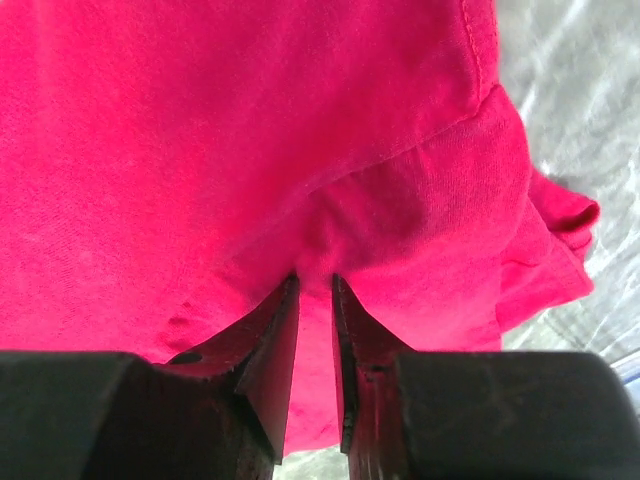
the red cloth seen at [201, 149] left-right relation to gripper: left
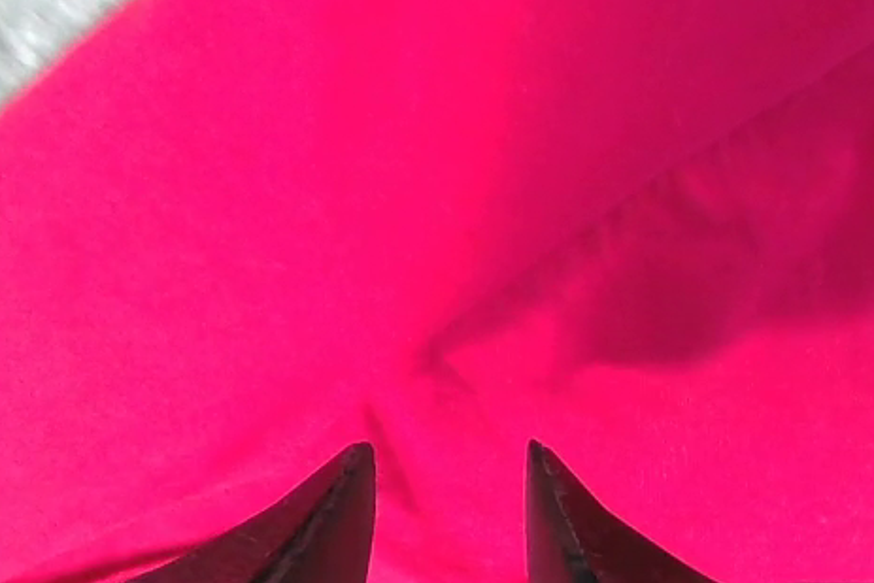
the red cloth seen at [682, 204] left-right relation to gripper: right
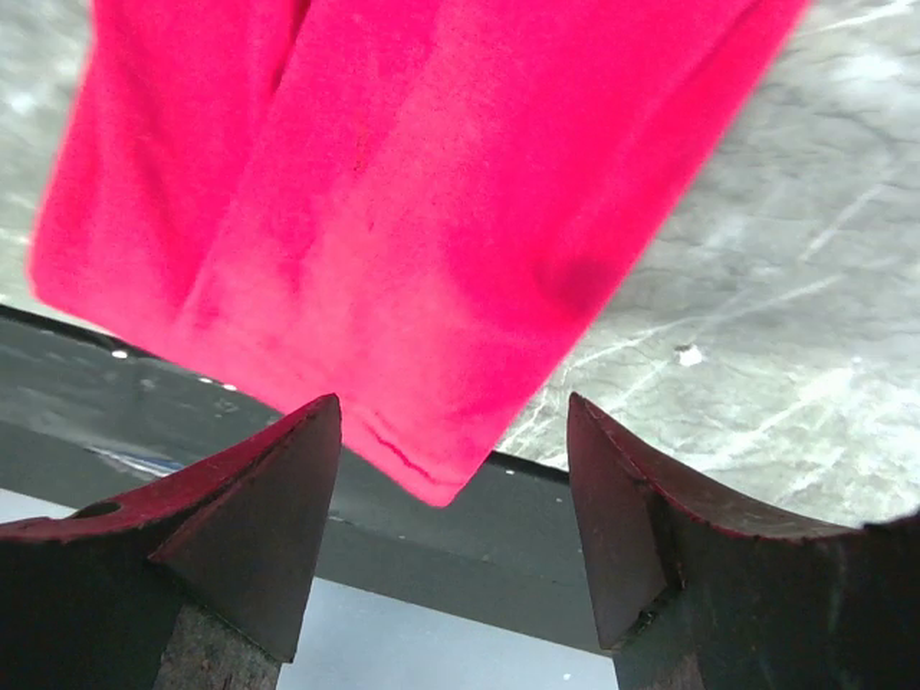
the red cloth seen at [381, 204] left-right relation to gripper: left
